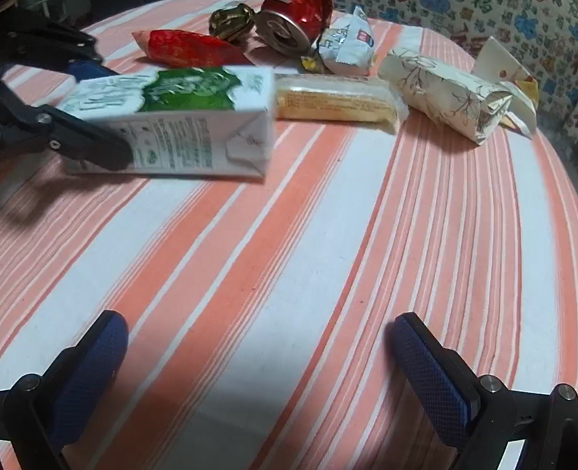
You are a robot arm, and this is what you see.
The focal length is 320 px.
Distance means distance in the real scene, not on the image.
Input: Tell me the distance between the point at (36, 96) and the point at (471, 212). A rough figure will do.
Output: About 36 centimetres, straight-line.
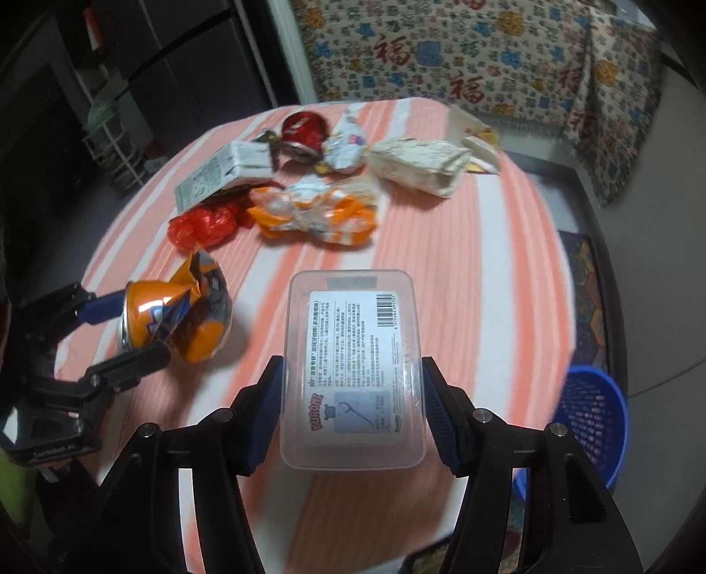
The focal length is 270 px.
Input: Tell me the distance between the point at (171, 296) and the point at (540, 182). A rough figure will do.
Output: About 121 centimetres, straight-line.
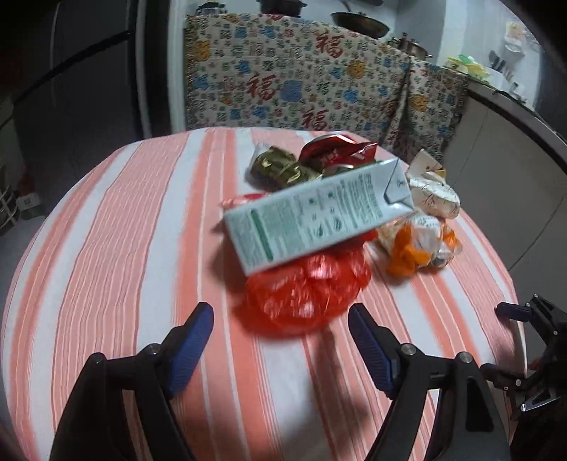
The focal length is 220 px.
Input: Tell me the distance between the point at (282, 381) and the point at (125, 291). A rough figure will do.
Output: About 13 centimetres, straight-line.
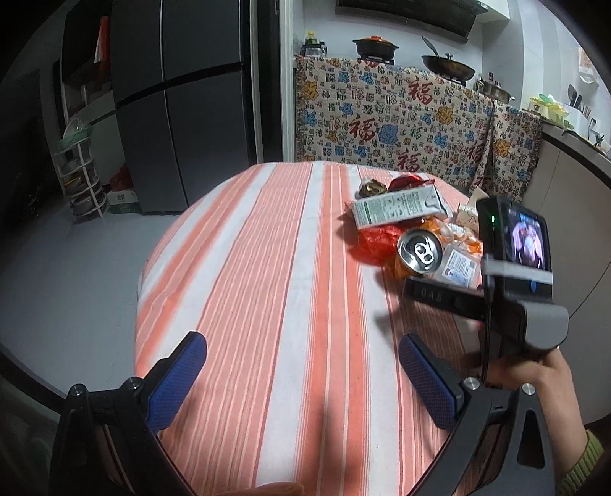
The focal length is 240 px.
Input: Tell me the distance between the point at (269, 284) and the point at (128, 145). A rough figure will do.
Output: About 137 centimetres, straight-line.
